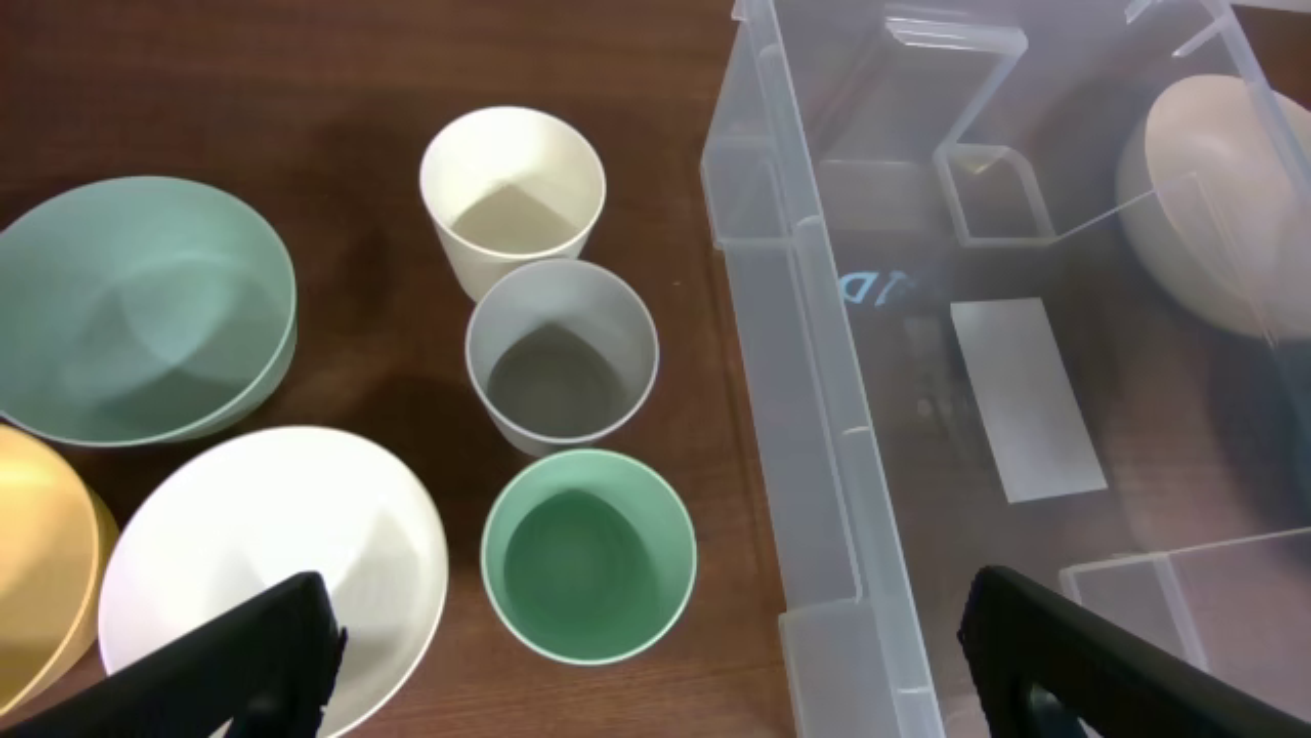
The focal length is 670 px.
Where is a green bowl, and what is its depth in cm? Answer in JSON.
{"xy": [134, 308], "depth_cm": 31.0}
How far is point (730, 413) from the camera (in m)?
0.363
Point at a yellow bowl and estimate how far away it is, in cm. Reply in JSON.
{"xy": [31, 585], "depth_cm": 26.6}
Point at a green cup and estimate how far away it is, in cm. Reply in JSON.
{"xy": [588, 554], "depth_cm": 31.7}
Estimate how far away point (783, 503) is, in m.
0.319
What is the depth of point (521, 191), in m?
0.343
